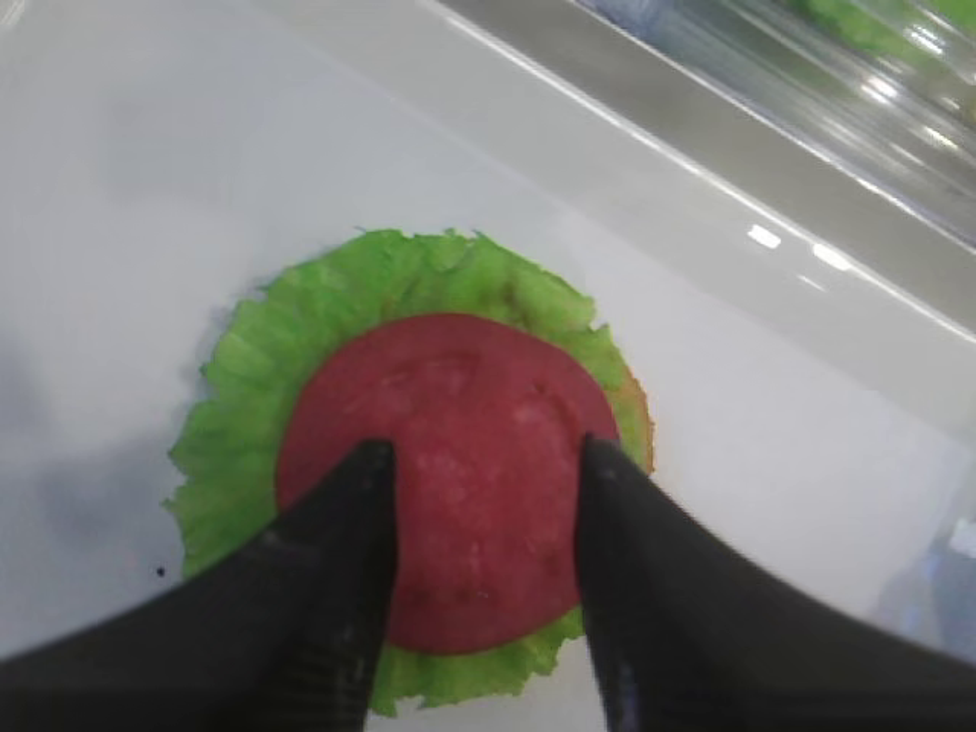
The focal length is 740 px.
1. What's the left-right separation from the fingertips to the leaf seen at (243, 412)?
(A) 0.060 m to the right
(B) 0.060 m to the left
B
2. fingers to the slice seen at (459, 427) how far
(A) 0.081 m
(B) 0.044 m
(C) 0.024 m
B
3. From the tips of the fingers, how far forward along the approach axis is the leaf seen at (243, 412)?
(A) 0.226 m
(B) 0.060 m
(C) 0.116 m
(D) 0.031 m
B
